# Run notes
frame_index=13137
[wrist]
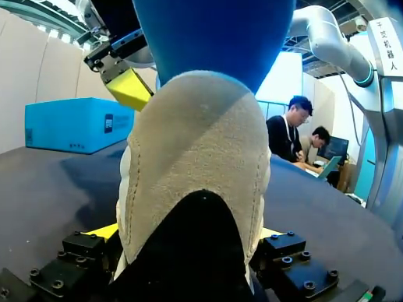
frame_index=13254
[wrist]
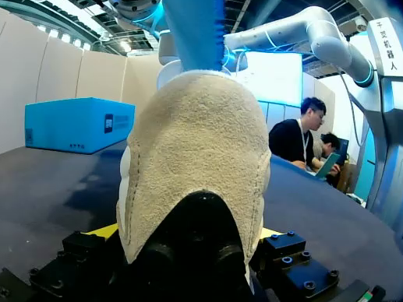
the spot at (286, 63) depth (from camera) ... 150cm
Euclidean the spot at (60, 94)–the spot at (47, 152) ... 204cm
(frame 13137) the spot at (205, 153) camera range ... 6cm
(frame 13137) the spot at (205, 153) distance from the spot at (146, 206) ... 3cm
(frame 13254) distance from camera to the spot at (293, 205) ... 23cm
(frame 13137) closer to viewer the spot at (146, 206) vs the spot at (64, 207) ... the spot at (146, 206)
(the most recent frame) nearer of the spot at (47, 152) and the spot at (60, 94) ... the spot at (47, 152)
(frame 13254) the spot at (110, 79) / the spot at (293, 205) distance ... 289cm
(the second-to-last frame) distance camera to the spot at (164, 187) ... 6cm
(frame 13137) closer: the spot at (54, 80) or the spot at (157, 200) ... the spot at (157, 200)
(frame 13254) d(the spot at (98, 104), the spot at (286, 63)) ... 189cm
